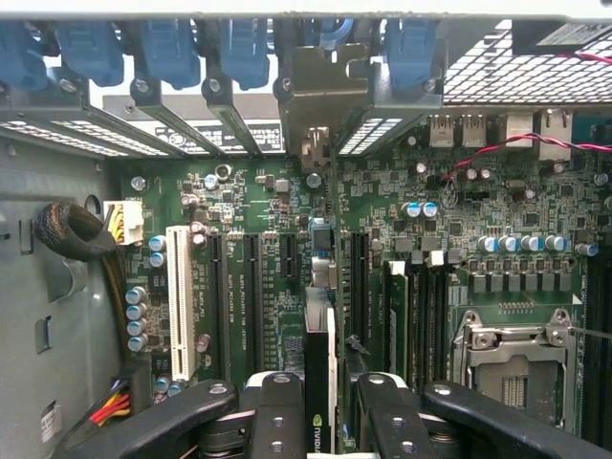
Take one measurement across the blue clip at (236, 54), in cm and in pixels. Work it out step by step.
Real span ≈ 1.2 cm
Edge pixels: (220, 54), (267, 54)
Apparent span = 267 - 220 = 47 px
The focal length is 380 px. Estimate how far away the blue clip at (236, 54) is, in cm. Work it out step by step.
Depth = focal length × real span / apparent span = 380 × 1.2 / 47 = 9.7 cm
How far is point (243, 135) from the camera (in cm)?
15.6
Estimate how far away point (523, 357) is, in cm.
22.4
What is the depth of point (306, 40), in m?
0.10
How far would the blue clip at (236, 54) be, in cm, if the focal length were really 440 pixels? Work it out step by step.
Depth = focal length × real span / apparent span = 440 × 1.2 / 47 = 11.2 cm
